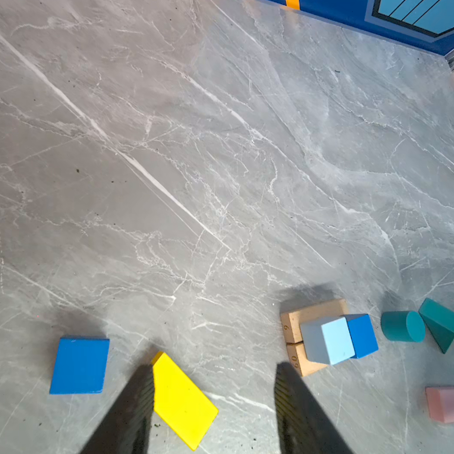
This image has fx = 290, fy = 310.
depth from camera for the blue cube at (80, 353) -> That's 0.183m.
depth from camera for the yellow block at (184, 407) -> That's 0.212m.
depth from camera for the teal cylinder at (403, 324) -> That's 0.309m.
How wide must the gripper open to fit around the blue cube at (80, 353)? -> roughly 0.030m
